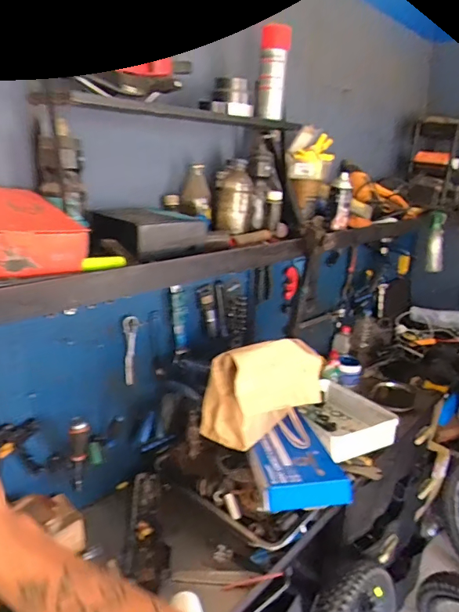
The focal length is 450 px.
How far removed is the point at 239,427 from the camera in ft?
3.13

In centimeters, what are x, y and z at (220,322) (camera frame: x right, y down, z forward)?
(-2.5, 4.6, 122.8)

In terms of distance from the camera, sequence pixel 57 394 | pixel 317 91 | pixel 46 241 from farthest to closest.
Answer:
pixel 317 91, pixel 57 394, pixel 46 241

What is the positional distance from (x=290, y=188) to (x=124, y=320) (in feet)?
1.84

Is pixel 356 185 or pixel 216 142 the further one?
pixel 356 185

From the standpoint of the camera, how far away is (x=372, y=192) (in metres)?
1.45

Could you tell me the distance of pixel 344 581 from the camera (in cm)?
111.3

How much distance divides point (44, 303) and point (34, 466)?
0.48 m

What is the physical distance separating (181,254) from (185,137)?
322 millimetres

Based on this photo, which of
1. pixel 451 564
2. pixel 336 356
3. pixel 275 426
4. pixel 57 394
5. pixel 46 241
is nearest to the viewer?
pixel 46 241

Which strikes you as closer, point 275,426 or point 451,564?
point 275,426

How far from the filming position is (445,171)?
5.459 ft

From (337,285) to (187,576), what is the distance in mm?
1172

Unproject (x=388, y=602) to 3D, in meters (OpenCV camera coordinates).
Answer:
(0.487, 0.911, 1.370)

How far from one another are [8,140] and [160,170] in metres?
0.34

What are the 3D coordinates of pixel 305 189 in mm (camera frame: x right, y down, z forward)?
(215, -328, 1257)

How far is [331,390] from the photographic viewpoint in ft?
4.92

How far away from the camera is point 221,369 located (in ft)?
3.13

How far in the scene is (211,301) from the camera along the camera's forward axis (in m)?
1.19

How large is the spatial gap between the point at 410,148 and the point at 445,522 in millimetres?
1663

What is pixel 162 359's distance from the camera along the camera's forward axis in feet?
3.66

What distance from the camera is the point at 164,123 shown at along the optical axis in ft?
3.25

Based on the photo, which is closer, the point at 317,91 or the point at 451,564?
the point at 317,91
